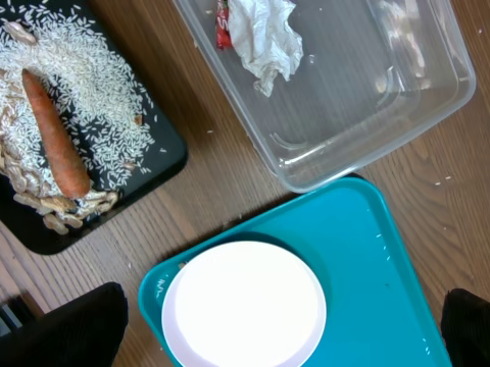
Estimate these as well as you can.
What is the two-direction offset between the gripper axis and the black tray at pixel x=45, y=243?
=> left: 0.248m, then down: 0.130m
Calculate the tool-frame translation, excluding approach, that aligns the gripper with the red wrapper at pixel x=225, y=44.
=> left: 0.060m, then up: 0.054m
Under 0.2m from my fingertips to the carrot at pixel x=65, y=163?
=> no
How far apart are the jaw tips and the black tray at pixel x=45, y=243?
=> 0.347m
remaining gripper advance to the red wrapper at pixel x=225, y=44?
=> 0.277m
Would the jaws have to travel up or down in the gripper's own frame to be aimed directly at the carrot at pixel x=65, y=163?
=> down
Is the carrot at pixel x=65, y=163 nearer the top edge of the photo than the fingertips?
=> yes
